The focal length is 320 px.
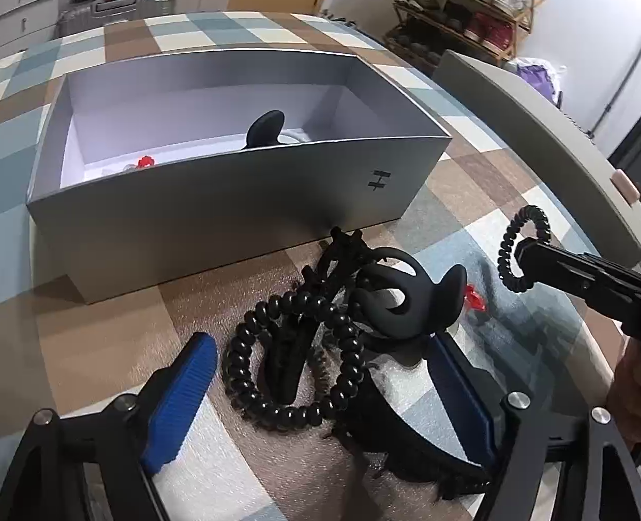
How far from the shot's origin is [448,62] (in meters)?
0.402

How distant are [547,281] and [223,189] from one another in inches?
6.24

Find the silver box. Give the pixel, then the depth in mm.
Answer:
[228,207], 113 mm

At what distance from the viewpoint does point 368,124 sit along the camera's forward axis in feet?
0.636

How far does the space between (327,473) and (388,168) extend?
13.5cm

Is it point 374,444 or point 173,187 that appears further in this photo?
point 374,444

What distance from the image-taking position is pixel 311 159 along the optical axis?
11.3 cm

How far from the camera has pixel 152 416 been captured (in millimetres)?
63

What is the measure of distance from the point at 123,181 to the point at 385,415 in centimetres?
12.4

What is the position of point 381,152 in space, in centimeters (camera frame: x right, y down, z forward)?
(2.6, -4.6, 12.9)

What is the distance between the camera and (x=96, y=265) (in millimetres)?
98

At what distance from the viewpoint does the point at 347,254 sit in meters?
0.150

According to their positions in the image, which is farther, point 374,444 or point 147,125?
point 147,125

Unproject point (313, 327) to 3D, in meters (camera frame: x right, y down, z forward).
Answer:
(-0.003, 0.027, 0.126)

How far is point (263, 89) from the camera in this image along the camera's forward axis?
176 mm

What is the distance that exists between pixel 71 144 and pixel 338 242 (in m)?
0.150

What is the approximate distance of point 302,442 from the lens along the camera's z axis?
0.361 feet
